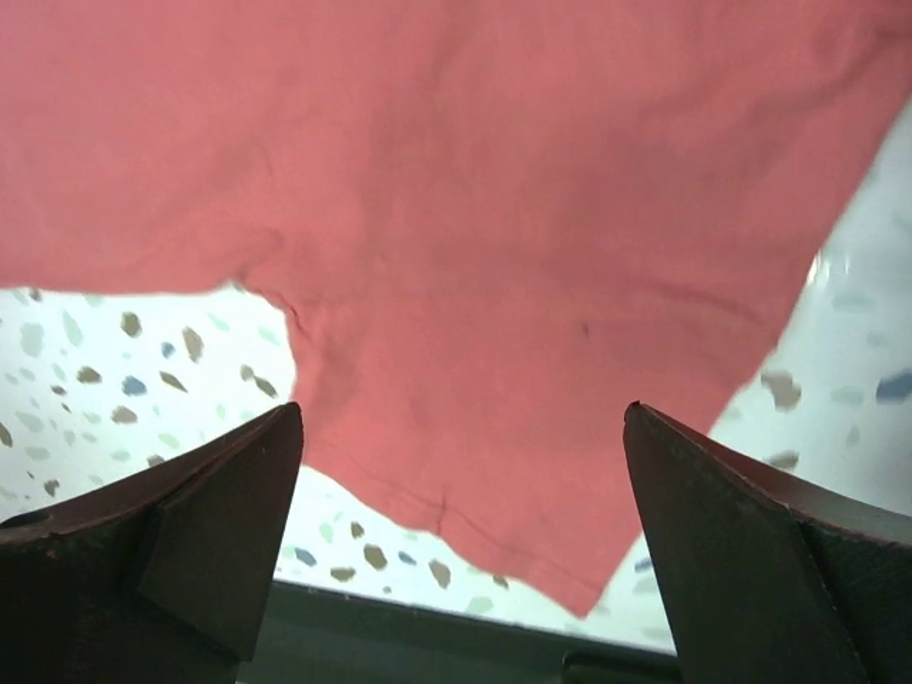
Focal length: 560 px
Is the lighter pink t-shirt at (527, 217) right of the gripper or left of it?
Looks like right.
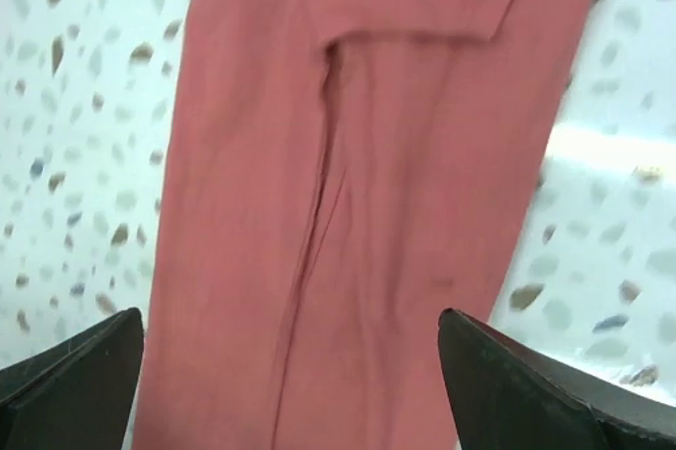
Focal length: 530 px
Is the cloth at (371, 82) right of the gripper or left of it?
Looks like right.
